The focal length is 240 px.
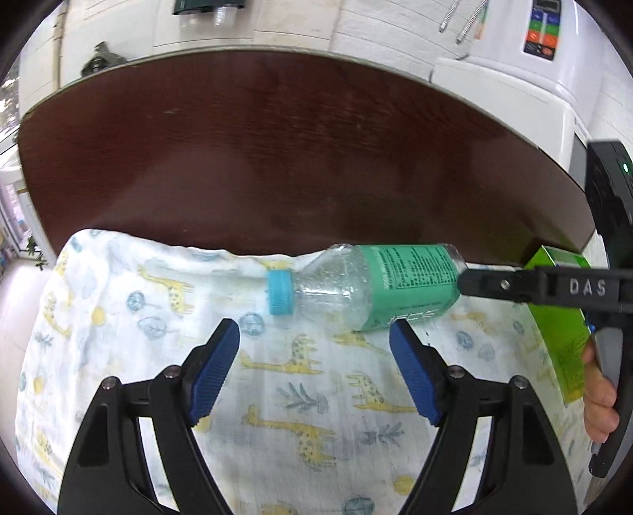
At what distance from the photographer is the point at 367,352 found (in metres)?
0.168

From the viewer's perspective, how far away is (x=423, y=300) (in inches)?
5.82

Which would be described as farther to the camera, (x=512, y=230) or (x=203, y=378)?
(x=512, y=230)

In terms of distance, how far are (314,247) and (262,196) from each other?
0.195 feet

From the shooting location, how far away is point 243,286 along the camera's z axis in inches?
7.10

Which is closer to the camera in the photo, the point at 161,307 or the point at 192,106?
the point at 192,106

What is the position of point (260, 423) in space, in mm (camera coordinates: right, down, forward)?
(-34, 99, 119)

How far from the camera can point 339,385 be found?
0.147m

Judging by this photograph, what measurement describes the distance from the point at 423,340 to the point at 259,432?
0.146m

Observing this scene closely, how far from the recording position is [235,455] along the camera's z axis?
10.1 centimetres

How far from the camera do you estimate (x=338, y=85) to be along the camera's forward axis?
4.34 inches

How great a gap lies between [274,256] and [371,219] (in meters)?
0.081

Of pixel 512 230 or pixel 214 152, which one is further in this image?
pixel 512 230

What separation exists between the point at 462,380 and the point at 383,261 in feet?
0.330

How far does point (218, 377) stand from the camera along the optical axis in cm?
8.3

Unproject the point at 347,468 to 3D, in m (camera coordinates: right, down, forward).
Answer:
(0.018, 0.126, 0.106)

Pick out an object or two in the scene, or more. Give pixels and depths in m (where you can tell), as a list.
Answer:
- white appliance [514,99]
- dark wooden table [277,159]: 0.139 m
- clear plastic bottle [376,285]
- giraffe-print cloth [158,317]: 0.150 m
- green box [562,317]

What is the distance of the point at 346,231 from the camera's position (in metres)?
0.186
